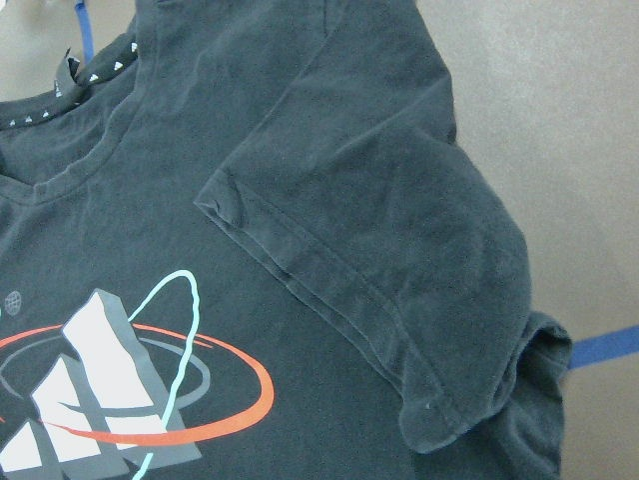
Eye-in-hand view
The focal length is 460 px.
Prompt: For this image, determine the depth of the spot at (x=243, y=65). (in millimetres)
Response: Around 284 millimetres.

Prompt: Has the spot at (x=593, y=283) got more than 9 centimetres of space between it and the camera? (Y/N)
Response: Y

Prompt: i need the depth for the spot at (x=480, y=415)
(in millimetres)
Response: Approximately 167 millimetres.

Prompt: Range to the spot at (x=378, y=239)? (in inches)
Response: Approximately 8.3 inches.

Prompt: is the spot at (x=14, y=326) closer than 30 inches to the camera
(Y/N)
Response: Y

